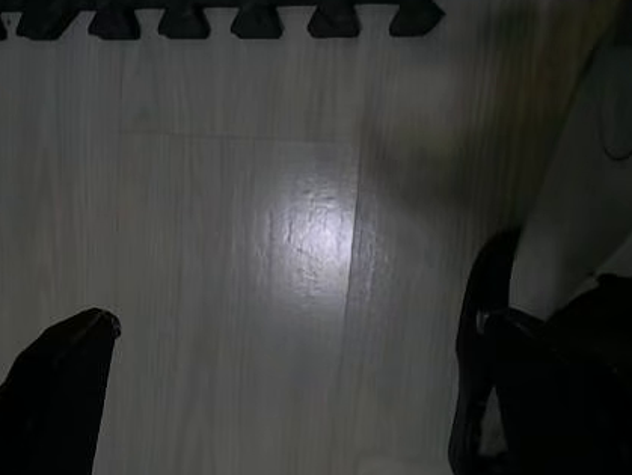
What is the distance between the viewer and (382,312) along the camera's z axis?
48.7 cm

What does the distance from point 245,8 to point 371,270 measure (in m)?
0.21

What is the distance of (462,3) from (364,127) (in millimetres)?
104

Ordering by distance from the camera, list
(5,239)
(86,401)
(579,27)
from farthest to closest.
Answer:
(5,239) → (579,27) → (86,401)

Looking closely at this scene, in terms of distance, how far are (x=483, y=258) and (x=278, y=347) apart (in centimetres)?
17.5

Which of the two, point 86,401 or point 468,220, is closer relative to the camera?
point 86,401

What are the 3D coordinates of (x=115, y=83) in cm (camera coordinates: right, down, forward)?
(-15.7, -12.1, 47.5)

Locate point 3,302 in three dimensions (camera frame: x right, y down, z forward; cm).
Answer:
(-27.7, 5.7, 52.2)

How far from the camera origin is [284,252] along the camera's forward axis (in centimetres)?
49.3

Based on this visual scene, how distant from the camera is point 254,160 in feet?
1.58

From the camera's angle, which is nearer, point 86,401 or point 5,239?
point 86,401

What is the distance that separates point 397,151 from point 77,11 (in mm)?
263

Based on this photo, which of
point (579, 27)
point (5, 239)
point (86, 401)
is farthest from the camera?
point (5, 239)

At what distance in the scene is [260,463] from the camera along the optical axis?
516mm

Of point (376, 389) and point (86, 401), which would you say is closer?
point (86, 401)

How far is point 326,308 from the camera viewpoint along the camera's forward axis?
493mm

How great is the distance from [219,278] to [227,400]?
10.5 centimetres

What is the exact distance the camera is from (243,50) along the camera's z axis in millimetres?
458

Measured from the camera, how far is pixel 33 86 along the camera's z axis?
481 millimetres

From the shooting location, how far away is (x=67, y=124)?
487 mm

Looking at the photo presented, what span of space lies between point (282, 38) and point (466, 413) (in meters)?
0.30

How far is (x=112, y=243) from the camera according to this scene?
507mm

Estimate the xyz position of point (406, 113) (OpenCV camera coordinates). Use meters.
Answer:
(0.065, -0.089, 0.457)
